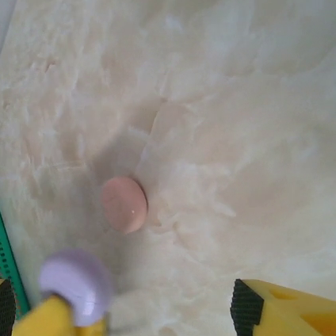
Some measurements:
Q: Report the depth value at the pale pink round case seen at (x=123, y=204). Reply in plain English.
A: In camera coordinates, the pale pink round case seen at (x=123, y=204) has a depth of 25.5 centimeters.
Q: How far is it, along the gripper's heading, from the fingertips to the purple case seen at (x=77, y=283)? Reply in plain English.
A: Only counting the approach direction, the purple case seen at (x=77, y=283) is forward of the fingertip plane by 6.6 centimeters.
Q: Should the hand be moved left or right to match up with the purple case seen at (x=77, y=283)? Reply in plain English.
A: Aligning the TCP with the purple case seen at (x=77, y=283) requires a shift to the left.
